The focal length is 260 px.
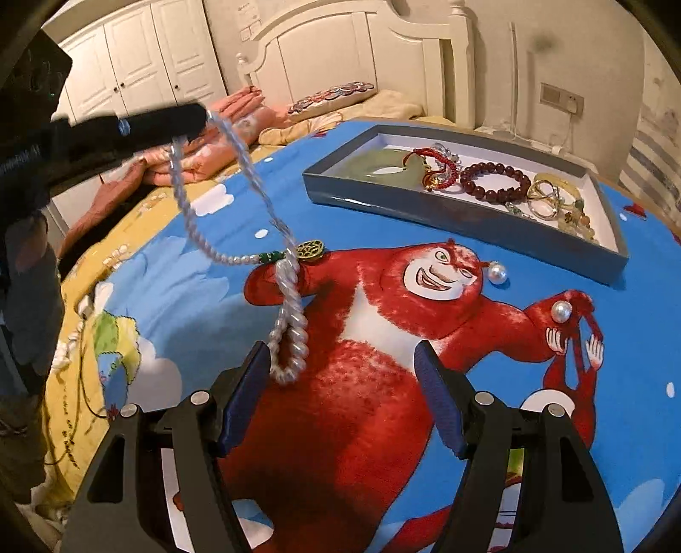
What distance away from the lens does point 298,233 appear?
0.727 feet

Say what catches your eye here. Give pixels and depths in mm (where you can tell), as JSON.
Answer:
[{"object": "dark red bead bracelet", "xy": [496, 182]}, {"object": "gold filigree charm", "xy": [310, 249], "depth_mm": 197}]

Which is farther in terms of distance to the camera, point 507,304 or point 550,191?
point 550,191

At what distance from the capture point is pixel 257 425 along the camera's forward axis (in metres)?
0.118

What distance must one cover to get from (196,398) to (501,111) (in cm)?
115.9

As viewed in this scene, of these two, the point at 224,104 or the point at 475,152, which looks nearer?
the point at 475,152

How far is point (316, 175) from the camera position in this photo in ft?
0.728

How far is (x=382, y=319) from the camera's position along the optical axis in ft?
0.486

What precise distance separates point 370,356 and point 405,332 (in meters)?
0.024

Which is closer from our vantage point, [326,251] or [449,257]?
[449,257]

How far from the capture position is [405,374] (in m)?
0.124

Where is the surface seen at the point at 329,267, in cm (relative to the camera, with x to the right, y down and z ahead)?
(-0.9, -1.0, 18.7)

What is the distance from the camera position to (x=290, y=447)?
108 mm

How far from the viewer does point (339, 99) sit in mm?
794

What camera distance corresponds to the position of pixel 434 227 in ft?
0.637

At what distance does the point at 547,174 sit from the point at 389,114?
0.763 metres

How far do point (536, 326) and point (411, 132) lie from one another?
11.25 inches

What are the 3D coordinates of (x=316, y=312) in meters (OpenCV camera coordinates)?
(-0.017, 0.019, 0.163)
